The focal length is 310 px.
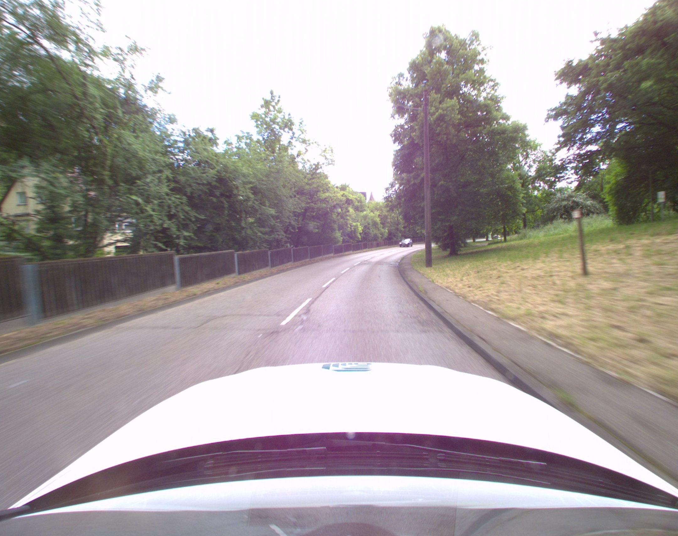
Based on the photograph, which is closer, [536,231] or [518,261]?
[518,261]

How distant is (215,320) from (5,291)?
3189 mm

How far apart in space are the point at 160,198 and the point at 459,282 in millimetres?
14561

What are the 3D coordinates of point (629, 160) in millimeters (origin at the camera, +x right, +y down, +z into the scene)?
(19981, -7322, 20356)

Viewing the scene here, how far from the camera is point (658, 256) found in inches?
300

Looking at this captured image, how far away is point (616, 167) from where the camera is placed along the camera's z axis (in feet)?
74.8

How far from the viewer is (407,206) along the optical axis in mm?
22906

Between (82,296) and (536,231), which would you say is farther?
(536,231)

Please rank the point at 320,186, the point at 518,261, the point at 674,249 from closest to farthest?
1. the point at 674,249
2. the point at 518,261
3. the point at 320,186

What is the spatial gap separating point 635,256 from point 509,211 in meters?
15.0

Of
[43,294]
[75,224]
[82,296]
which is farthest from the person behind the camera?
[75,224]

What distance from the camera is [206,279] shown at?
10859 mm

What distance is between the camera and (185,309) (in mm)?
7884

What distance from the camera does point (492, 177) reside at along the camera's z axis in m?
20.6

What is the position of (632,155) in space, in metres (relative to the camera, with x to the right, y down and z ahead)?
(20.22, -7.63, 20.35)

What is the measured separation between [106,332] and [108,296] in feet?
4.33

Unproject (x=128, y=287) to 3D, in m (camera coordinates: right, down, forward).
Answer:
(-4.97, 0.43, 7.33)

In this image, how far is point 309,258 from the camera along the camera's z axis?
983 inches

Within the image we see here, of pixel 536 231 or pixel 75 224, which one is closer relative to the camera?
pixel 75 224

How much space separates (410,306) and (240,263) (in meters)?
8.46

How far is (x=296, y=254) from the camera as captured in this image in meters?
21.8

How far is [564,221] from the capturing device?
1353 inches

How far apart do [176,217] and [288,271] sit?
6.54m
